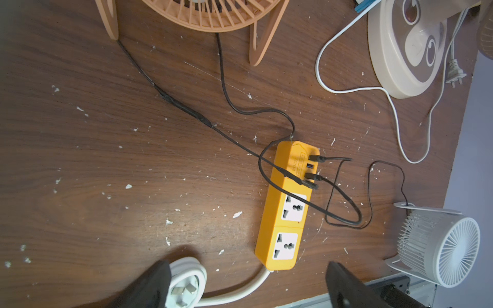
First claim: the orange-yellow power strip is not nearer the camera than the orange fan located at column 202, row 15. Second claim: the orange fan located at column 202, row 15 is not nearer the camera than the orange-yellow power strip. Which is accurate, the second claim or the first claim?
A) the first claim
B) the second claim
A) the first claim
Sorting the image centre and the white fan located at column 439, row 239 by x descending, which comes first, the centre or the object?
A) the centre
B) the object
B) the object
Placing a thin print of this photo face down on a lightbox and looking down through the paper, which side would the white fan located at column 439, row 239 appear on: left or right?
A) left
B) right
A) left
If the orange-yellow power strip were picked up and set down right beside the orange fan located at column 202, row 15, would it have moved mostly away from the camera or toward the camera?
A) toward the camera
B) away from the camera
A) toward the camera
In the camera image, is it false that the orange fan located at column 202, row 15 isn't on the orange-yellow power strip's right?
A) yes
B) no
B) no
If the arm must grab whichever item is horizontally nearer the right edge of the image, which does it take, the orange fan located at column 202, row 15 or the orange-yellow power strip?
A) the orange-yellow power strip
B) the orange fan
A) the orange-yellow power strip
